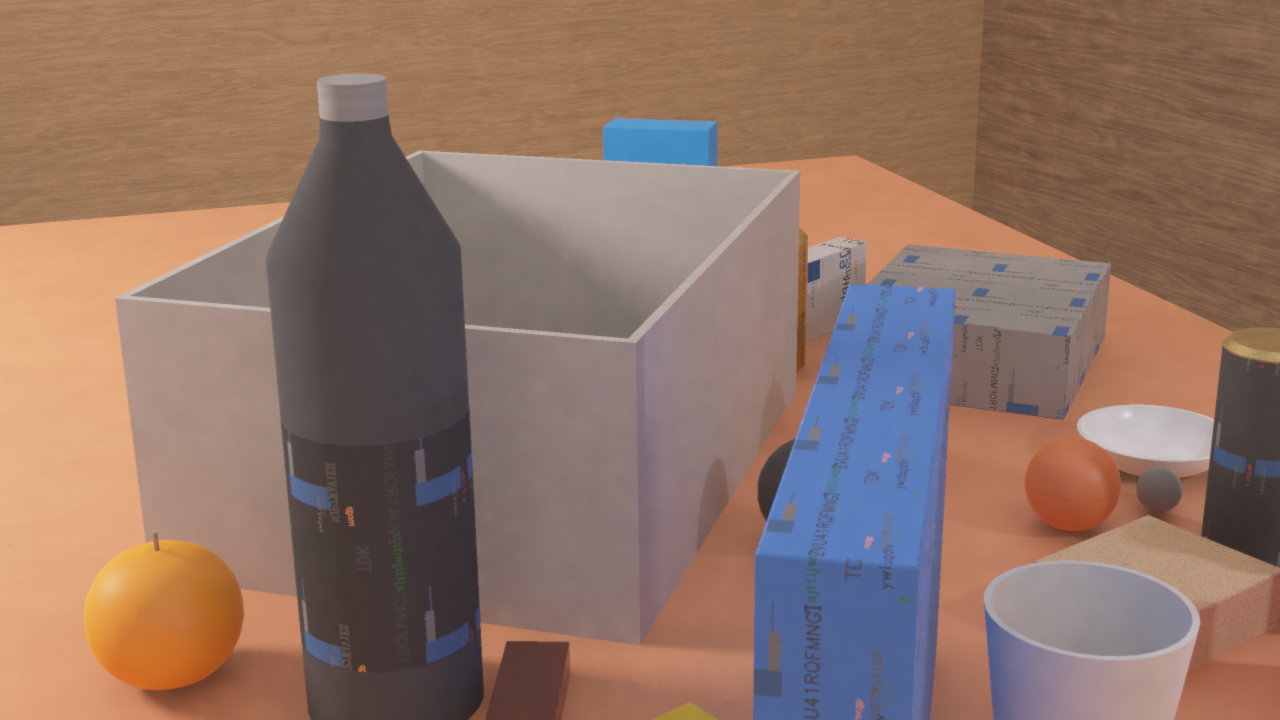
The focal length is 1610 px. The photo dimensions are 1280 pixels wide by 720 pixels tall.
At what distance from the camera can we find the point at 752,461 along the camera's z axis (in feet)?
3.578

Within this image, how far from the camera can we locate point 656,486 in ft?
2.829

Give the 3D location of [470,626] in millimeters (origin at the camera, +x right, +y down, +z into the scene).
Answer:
(-82, 129, 781)

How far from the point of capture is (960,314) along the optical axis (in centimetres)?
118.5

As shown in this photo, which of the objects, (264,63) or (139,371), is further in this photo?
(264,63)

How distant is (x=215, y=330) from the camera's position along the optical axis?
2.867ft

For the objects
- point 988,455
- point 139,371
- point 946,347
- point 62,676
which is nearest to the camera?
point 946,347

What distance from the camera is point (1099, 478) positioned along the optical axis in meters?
0.954

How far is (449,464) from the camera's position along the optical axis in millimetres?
743

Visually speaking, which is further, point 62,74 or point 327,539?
point 62,74

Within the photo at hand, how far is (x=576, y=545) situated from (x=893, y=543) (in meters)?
0.356

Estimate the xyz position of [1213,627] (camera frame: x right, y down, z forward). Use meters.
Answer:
(0.295, 0.137, 0.828)

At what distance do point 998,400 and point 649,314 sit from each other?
0.267 m

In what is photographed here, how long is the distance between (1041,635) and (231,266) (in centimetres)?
53.8

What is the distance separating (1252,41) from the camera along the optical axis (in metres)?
3.513

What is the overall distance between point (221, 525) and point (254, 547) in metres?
0.023

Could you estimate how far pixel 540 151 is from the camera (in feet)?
12.647
